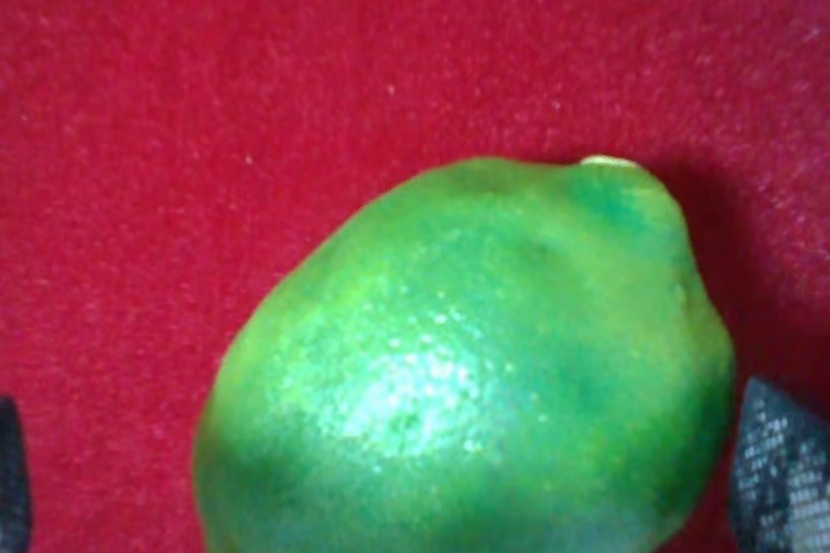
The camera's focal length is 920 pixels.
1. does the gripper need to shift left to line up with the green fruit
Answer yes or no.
No
